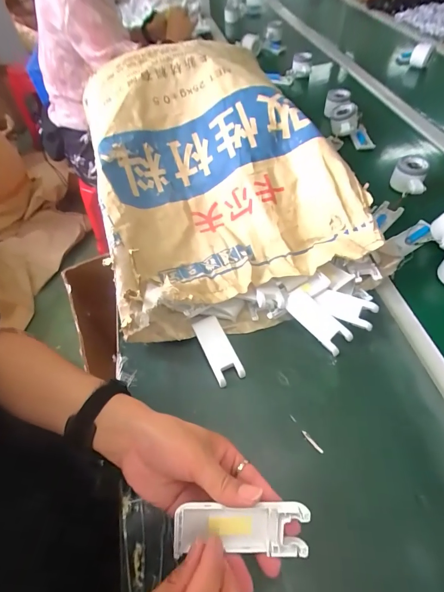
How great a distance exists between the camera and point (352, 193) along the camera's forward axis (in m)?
0.490

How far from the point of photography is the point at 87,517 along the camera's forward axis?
0.341 meters

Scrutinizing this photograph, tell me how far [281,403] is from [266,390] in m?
0.025

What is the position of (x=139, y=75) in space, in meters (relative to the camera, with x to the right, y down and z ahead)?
(-0.170, -0.450, 0.660)

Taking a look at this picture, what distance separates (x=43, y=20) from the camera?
933 mm

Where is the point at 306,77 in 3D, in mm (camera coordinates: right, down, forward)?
(298, -769, 1136)

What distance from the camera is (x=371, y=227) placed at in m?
0.461

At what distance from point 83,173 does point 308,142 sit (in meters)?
1.028

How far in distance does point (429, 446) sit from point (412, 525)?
0.088 meters

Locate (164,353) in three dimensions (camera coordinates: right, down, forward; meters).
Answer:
(-0.084, 0.085, 0.474)

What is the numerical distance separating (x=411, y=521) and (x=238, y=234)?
0.443 metres

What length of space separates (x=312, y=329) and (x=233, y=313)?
119 millimetres

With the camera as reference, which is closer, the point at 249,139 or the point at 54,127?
the point at 249,139

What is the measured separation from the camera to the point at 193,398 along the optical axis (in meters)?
0.435

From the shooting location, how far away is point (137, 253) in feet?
1.601

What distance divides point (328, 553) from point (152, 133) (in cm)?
69.1

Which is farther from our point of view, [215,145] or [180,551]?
[215,145]

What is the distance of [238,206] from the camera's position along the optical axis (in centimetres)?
56.1

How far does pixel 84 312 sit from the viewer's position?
102.5 centimetres

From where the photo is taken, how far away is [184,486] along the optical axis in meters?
0.289

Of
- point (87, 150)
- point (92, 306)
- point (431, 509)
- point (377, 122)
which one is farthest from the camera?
point (87, 150)

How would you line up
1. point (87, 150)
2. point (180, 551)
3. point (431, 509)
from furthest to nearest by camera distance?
point (87, 150)
point (431, 509)
point (180, 551)

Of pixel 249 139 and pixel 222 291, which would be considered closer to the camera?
pixel 222 291
